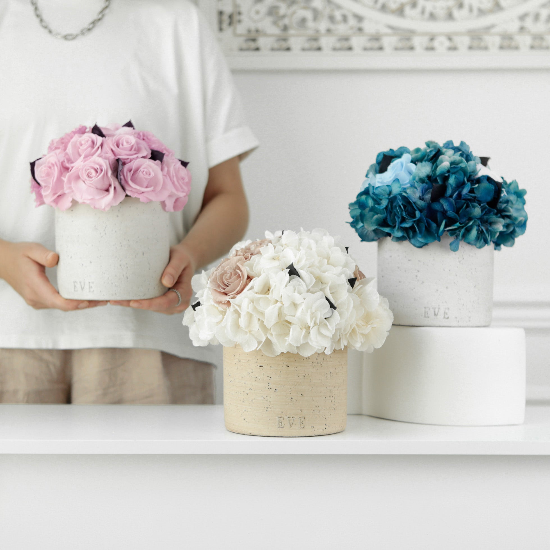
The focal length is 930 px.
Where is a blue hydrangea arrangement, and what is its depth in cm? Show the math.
Position in the image: (438, 198)
Edges: (359, 192), (524, 207)
Size in the image = √((524 - 359)² + (207 - 192)²) = 166 px
Physical size ≈ 18.8 cm
Distance = focal length · physical size / size in the image = 930 · 18.8 / 166 = 105.3 cm
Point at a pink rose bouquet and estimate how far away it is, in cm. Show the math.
Position in the image: (109, 169)
Edges: (31, 168), (188, 171)
Size in the image = √((188 - 31)² + (171 - 168)²) = 157 px
Physical size ≈ 18.4 cm
Distance = focal length · physical size / size in the image = 930 · 18.4 / 157 = 109.0 cm
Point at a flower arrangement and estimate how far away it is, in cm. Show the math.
Position in the image: (289, 298)
Edges: (198, 297), (386, 300)
Size in the image = √((386 - 198)² + (300 - 297)²) = 188 px
Physical size ≈ 19.7 cm
Distance = focal length · physical size / size in the image = 930 · 19.7 / 188 = 97.5 cm
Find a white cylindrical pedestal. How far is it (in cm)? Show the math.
Position in the image: (447, 376)
Edges: (363, 379), (524, 374)
Size in the image = √((524 - 363)² + (379 - 374)²) = 161 px
Physical size ≈ 18.5 cm
Distance = focal length · physical size / size in the image = 930 · 18.5 / 161 = 106.9 cm
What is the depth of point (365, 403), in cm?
113.5
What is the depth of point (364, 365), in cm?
113.3
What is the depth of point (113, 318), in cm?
132.7
